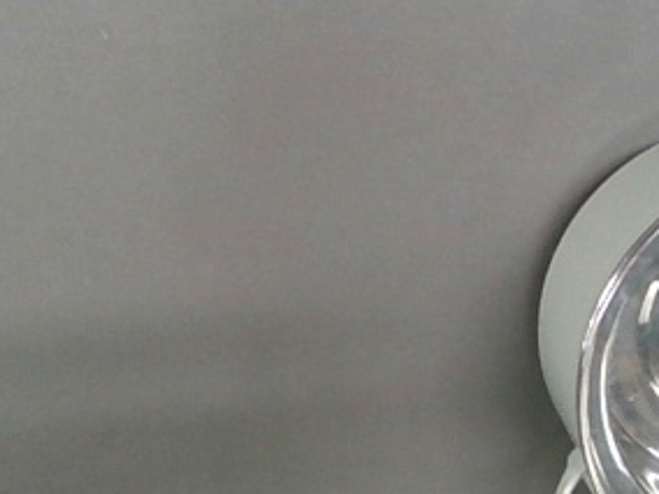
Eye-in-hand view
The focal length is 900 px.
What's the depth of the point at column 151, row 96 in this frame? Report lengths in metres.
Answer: 0.559 m
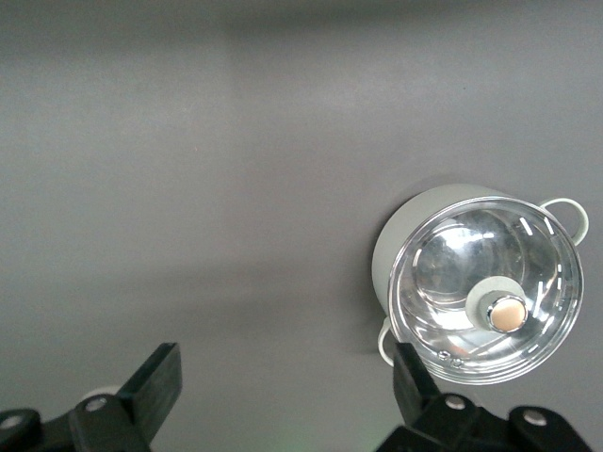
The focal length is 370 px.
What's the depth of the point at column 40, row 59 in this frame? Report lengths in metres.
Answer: 0.526 m
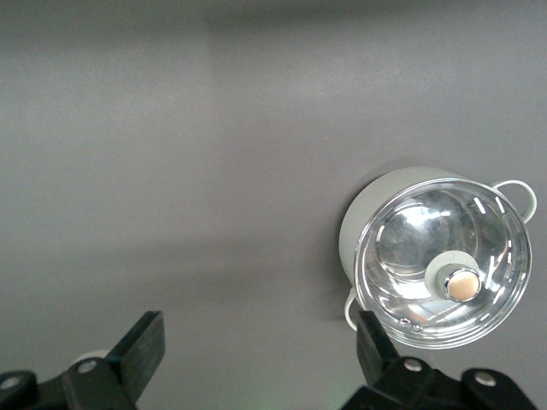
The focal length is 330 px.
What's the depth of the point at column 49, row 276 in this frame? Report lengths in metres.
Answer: 0.602 m
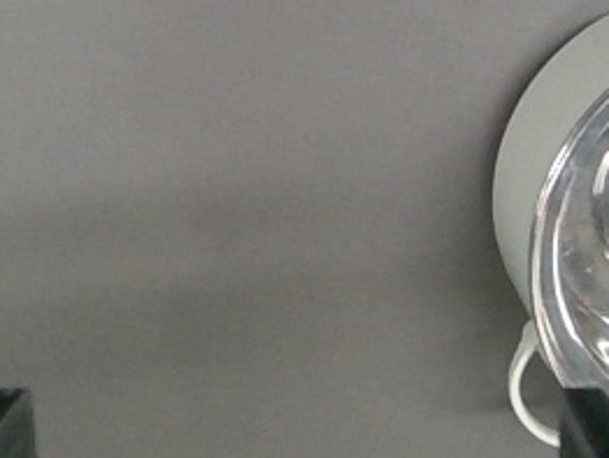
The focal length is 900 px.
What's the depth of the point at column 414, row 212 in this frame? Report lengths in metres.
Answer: 0.586 m
